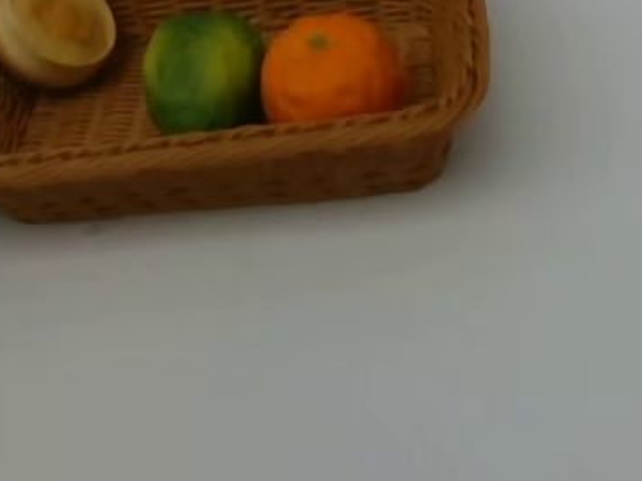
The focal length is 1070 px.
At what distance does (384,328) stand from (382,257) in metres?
0.046

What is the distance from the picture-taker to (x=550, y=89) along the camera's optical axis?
23.24 inches

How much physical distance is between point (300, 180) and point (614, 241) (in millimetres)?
158

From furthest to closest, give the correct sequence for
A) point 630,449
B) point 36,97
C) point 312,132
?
point 36,97 > point 312,132 > point 630,449

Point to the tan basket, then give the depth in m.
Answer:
(189, 173), 0.533 m

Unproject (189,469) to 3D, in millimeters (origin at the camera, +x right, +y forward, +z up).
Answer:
(-56, 462, -98)

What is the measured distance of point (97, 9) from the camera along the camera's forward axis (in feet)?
2.097

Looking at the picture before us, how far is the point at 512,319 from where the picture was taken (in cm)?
48.4

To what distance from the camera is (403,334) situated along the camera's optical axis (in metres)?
0.491

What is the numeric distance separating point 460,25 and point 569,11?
0.122 m

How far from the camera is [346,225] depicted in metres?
0.548

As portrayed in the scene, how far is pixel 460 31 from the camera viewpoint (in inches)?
21.40

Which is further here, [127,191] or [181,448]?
[127,191]

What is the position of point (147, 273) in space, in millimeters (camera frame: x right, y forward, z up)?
(-87, 550, -17)

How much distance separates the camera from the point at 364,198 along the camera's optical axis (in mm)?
558

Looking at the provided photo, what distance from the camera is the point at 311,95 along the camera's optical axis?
20.71 inches

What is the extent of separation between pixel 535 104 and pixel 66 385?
0.935 ft
